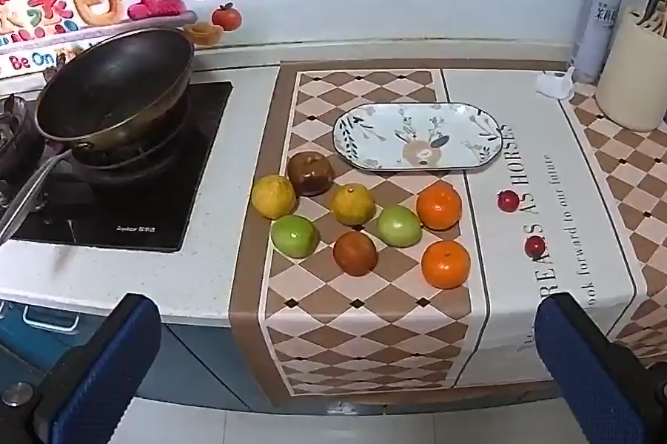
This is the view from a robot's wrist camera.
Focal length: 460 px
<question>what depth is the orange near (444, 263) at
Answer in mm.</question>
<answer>559</answer>
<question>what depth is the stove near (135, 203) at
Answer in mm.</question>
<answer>691</answer>
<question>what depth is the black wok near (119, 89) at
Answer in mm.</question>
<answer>796</answer>
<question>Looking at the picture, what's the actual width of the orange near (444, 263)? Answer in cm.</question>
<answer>6.4</answer>
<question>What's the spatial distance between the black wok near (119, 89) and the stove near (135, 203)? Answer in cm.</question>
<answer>25.1</answer>
